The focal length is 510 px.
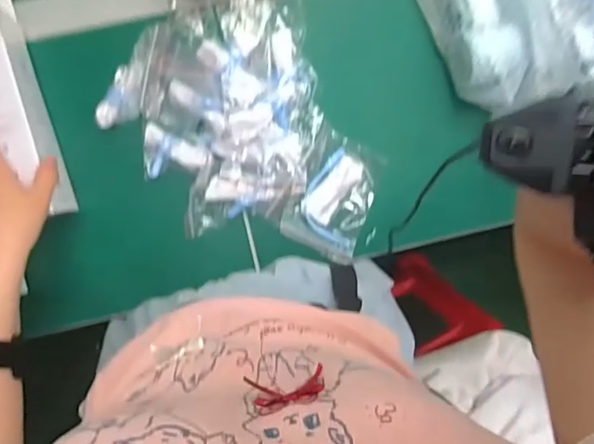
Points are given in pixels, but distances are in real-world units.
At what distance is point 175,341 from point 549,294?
9.26 inches

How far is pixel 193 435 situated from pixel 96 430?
4.6 centimetres

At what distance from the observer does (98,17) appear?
543 mm

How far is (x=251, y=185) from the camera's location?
521 millimetres

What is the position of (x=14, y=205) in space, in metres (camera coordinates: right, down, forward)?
(-0.240, -0.014, 0.436)

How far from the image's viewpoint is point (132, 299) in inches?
22.84

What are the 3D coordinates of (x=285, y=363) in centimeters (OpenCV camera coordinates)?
(-0.6, 7.8, 28.3)

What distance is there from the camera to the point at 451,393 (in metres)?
0.708

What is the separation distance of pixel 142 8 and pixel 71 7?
73mm

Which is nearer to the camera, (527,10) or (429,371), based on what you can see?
(527,10)

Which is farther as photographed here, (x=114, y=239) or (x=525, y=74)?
(x=114, y=239)

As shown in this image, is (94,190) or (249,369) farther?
(94,190)

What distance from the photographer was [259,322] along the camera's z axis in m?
0.347

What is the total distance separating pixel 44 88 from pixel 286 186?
0.274 m

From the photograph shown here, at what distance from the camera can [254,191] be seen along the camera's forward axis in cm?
52.2

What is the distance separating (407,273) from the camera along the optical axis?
1339 mm

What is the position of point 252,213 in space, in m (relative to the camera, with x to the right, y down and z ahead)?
(-0.047, -0.009, 0.545)

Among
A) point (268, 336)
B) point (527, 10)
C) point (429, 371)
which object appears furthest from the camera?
point (429, 371)

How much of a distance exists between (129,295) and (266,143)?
0.234 metres

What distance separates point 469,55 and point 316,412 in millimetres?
404

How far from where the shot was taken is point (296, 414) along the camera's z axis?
23.6 centimetres

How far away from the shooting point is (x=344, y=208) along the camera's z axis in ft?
1.825

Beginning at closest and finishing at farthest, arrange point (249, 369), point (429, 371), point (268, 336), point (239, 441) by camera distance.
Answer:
point (239, 441) → point (249, 369) → point (268, 336) → point (429, 371)
